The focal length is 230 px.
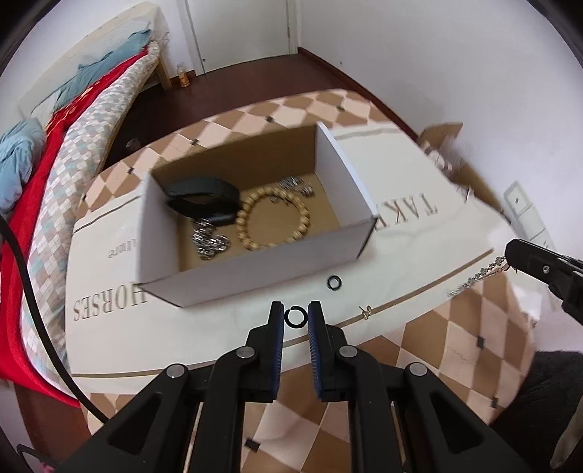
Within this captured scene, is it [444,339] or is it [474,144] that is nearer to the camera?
[444,339]

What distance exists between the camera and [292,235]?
8.77 inches

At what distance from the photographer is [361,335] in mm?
176

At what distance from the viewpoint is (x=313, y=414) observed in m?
0.145

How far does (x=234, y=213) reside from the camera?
0.229 metres

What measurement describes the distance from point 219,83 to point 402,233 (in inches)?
68.64

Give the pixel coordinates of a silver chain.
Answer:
(479, 277)

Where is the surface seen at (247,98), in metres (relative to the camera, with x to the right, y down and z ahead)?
(-0.266, -0.845, 1.195)

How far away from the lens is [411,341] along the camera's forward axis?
16.9cm

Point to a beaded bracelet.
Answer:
(272, 219)

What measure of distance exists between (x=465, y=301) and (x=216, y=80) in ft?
6.380

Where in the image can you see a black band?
[203,198]

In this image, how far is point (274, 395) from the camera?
0.212 feet

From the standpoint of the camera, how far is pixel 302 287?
0.654 ft

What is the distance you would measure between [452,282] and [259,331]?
0.207 meters

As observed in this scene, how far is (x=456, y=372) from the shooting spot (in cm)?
14.7

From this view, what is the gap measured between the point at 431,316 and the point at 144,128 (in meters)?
1.674

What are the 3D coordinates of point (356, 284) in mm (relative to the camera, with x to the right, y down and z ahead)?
(59, 43, 198)

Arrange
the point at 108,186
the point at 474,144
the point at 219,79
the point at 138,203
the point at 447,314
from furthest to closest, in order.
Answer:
the point at 219,79 > the point at 474,144 > the point at 108,186 > the point at 138,203 > the point at 447,314

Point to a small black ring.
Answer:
[296,316]

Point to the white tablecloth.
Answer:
(423, 241)

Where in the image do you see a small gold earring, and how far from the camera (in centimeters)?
(366, 311), 18.6 centimeters

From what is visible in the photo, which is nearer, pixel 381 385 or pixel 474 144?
pixel 381 385
